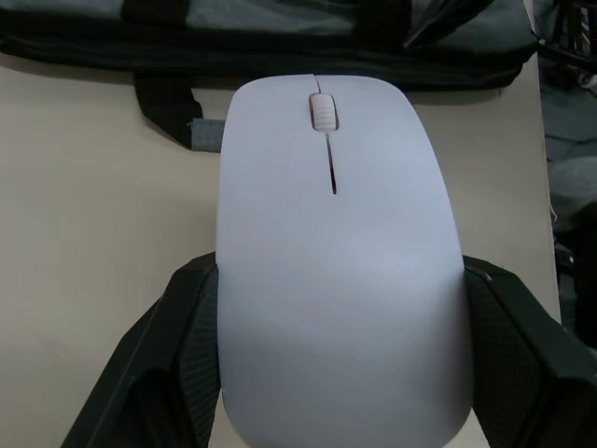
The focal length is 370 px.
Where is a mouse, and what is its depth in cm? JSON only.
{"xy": [345, 336], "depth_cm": 7.6}
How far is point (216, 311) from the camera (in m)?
0.079
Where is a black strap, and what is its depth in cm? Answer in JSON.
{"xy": [169, 105], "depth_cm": 22.3}
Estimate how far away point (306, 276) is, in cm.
7.9
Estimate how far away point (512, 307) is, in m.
0.068
